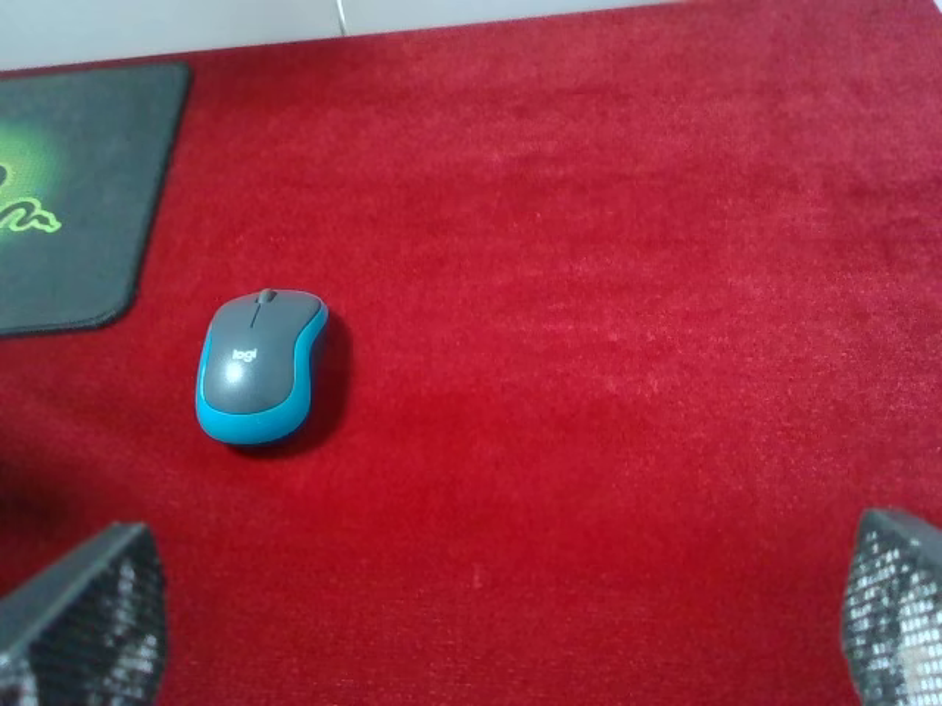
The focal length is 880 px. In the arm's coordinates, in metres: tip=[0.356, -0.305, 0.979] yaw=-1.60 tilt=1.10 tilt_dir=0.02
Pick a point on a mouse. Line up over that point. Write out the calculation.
Mouse: at (262, 337)
Going straight down, the gripper lands: below the image
Error right in the image ≈ -0.123 m
Error up in the image ≈ 0.231 m
Image right, in the arm's axes = (cos(yaw), sin(yaw)) = (cos(-1.60), sin(-1.60)) = (-0.029, -1.000)
Image up, in the arm's axes = (-sin(yaw), cos(yaw)) = (1.000, -0.029)
Move = error right × image right + error up × image up = -0.123 × (-0.029, -1.000) + 0.231 × (1.000, -0.029) = (0.235, 0.116) m
Goal = tip + move = (0.356, -0.305) + (0.235, 0.116) = (0.591, -0.189) m
Length of the move = √(0.235² + 0.116²) = 0.262 m
Lined up before the move (within 0.02 m)? 0.262 ≥ 0.02, so no
